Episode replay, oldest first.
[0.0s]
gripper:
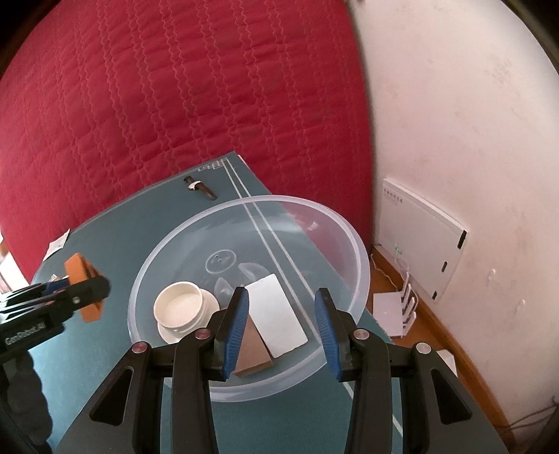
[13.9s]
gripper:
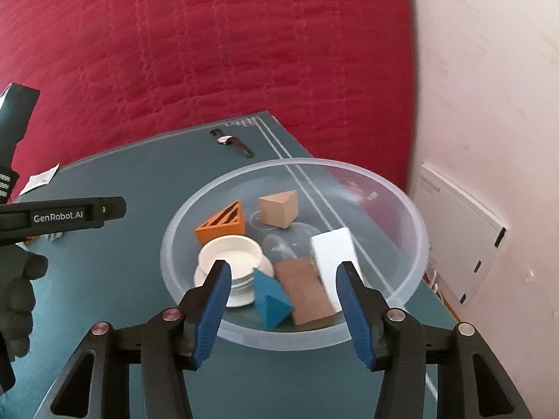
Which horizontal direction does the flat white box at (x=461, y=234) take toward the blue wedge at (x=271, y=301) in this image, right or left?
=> left
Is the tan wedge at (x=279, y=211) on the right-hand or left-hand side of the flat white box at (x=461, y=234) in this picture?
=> left
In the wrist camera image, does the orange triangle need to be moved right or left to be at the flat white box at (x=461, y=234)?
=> right
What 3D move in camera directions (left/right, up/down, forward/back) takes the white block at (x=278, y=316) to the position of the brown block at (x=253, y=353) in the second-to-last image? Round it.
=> left: 1 in, down: 1 in, back: 1 in
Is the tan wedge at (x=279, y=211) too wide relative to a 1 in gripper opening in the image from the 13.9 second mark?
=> yes
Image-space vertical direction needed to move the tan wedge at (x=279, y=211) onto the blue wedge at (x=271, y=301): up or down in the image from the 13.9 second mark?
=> down
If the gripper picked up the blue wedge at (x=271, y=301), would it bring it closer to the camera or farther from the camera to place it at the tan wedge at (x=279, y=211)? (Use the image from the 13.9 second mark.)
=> farther
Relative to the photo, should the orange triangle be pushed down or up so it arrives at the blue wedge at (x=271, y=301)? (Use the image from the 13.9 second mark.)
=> down
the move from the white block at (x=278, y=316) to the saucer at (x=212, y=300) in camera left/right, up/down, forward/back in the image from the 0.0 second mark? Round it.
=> left: 2 in, up: 0 in, forward: 1 in
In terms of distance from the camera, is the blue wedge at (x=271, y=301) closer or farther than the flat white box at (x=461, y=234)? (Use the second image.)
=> closer
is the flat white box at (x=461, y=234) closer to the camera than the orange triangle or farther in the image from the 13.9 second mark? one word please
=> farther
